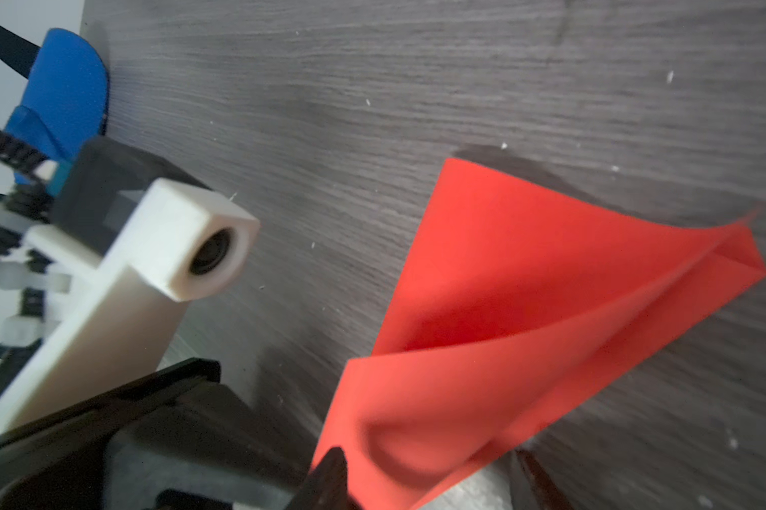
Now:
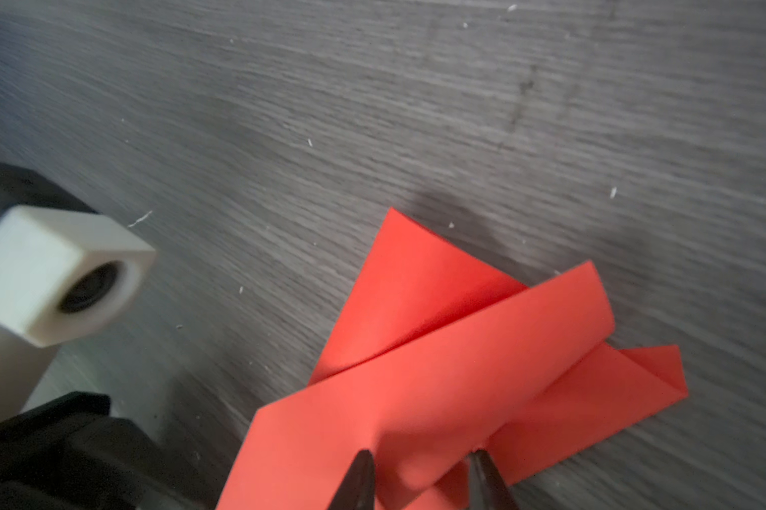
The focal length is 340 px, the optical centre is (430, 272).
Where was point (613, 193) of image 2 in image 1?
[670, 77]
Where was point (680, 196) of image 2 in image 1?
[746, 63]
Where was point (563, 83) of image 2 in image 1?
out of view
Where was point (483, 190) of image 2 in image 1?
[533, 106]
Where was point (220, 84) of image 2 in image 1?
[289, 71]
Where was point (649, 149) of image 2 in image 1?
[706, 26]
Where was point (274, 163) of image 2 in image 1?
[338, 127]
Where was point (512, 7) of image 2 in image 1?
out of view
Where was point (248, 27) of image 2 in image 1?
[310, 17]
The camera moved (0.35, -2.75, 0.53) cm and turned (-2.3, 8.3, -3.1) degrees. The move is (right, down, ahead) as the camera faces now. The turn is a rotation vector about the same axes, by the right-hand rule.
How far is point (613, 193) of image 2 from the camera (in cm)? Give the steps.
Same point in image 1: (670, 77)
Lens distortion: small, but non-square pixels can throw off triangulation
Depth by eye ≈ 8.6 cm
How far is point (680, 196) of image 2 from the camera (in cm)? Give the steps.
Same point in image 1: (746, 63)
Lens distortion: small, but non-square pixels can throw off triangulation
Depth by eye ≈ 8.1 cm
